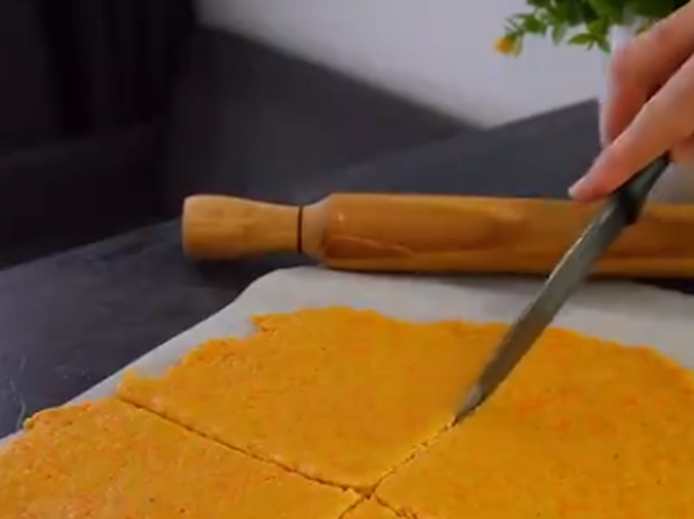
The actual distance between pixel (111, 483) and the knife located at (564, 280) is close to 21 cm.
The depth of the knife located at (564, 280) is 82 cm.
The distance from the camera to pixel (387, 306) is 92 cm.
